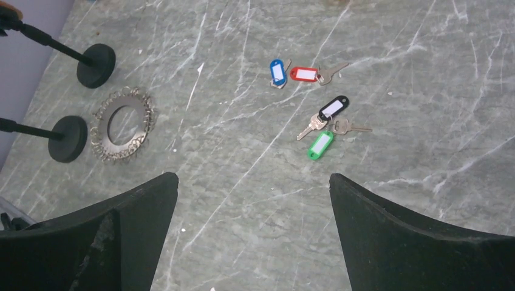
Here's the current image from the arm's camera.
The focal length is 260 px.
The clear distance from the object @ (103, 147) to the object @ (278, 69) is 0.247m.
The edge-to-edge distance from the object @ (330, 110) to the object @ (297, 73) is 0.046m.
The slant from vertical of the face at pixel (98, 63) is 85°.
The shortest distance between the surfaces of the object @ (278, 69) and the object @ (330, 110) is 0.078m.
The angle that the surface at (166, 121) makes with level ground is 0°.
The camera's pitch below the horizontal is 65°.
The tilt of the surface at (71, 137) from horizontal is 5°.
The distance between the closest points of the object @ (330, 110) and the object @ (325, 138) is 0.018m.
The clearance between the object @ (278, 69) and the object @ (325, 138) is 0.106m.
